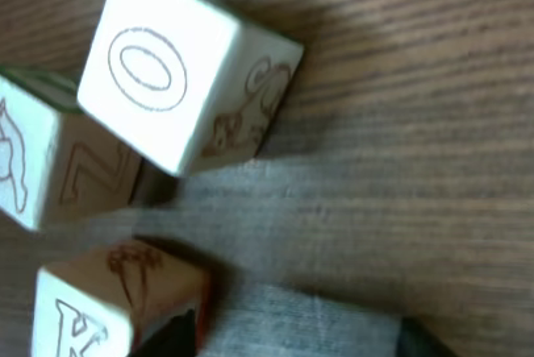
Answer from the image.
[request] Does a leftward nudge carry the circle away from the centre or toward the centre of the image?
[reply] away from the centre
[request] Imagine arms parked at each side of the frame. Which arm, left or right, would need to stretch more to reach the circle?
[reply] right
